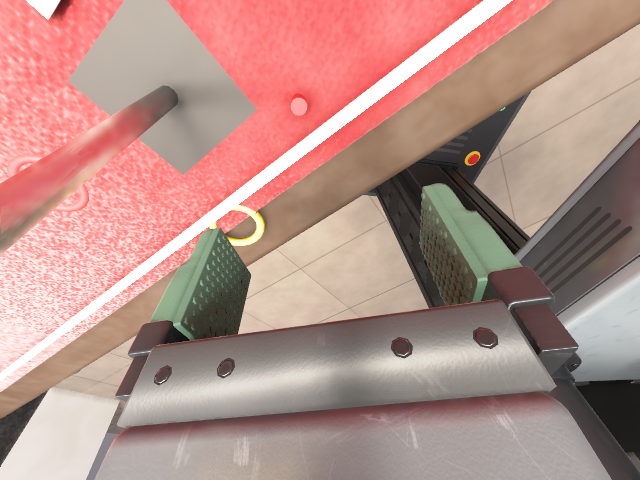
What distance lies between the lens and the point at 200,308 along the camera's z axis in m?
0.10

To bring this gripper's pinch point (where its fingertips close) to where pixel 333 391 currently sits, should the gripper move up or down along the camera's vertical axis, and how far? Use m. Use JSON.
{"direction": "down", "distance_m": 0.034}

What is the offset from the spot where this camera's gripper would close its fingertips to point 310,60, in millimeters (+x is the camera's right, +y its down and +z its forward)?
(-10, -142, 74)

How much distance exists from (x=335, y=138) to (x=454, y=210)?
0.591 ft

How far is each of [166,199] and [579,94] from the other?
142.7 cm

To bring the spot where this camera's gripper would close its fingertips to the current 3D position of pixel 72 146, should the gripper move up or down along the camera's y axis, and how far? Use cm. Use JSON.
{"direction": "up", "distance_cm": 4.1}

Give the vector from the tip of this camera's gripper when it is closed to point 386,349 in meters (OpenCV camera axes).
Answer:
(0.013, 0.027, -0.073)

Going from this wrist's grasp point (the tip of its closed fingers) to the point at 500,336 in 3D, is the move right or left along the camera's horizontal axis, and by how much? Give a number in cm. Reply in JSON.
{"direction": "right", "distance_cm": 3.6}

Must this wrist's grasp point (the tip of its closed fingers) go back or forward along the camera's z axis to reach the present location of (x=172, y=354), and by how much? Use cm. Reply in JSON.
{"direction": "back", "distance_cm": 6.0}

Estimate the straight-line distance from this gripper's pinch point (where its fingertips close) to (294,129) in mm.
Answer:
151

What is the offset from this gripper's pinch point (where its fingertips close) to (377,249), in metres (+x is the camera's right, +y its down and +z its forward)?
(0.317, 0.054, 1.300)

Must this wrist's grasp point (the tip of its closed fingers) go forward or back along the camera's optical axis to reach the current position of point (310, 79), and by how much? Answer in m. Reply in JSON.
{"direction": "forward", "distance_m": 0.083}

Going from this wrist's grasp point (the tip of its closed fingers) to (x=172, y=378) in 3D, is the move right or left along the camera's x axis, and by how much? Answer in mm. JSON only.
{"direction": "left", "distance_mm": 40}

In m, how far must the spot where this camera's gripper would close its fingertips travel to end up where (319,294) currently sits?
1.57

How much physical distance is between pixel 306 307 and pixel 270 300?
0.830 ft

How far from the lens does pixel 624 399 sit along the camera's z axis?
32.2cm

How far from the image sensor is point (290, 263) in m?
1.44

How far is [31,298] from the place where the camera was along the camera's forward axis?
36.1 centimetres

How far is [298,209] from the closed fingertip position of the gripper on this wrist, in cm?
18.5

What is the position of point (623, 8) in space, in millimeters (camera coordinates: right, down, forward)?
(245, -187, 208)
